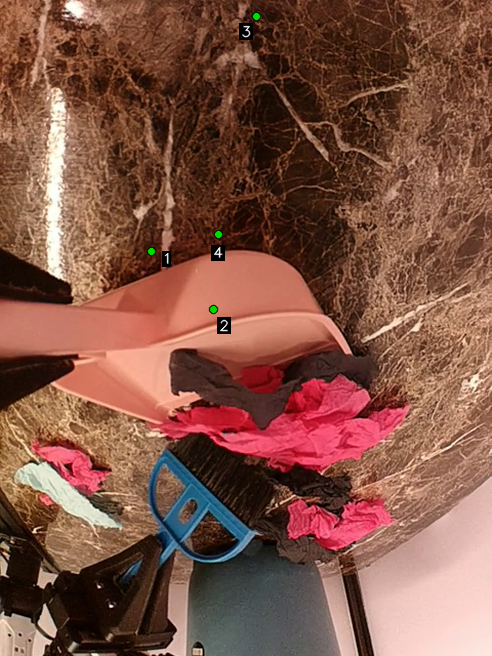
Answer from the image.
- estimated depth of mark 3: 11.3 centimetres
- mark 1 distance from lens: 17.6 centimetres
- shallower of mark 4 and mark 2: Mark 2
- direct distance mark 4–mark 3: 10.8 centimetres
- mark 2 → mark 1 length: 7.3 centimetres
